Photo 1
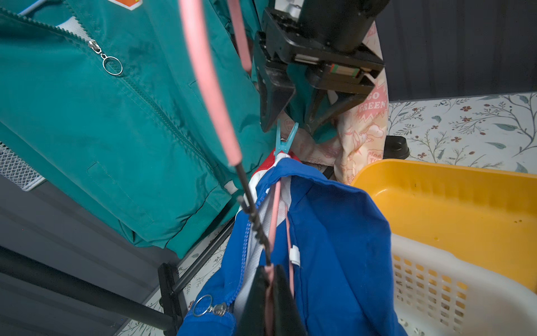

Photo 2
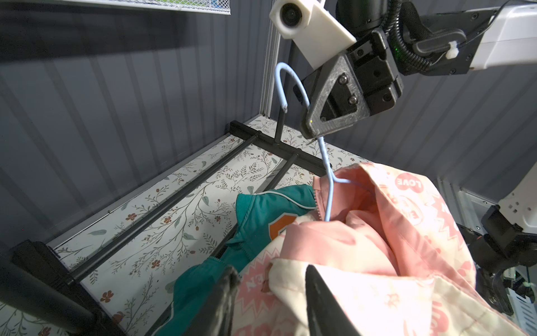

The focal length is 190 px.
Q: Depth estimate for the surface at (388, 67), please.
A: 174 mm.
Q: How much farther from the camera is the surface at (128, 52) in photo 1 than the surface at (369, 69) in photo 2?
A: 66 mm.
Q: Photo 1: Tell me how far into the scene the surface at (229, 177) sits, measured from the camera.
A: 356 mm.
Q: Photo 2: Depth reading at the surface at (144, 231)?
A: 388 mm.
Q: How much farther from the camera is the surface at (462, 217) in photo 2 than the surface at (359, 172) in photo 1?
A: 216 mm.
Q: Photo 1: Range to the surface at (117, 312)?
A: 306 mm.
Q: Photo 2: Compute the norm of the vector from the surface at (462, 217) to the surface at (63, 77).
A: 972 mm.
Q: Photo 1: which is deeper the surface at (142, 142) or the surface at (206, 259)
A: The surface at (206, 259).
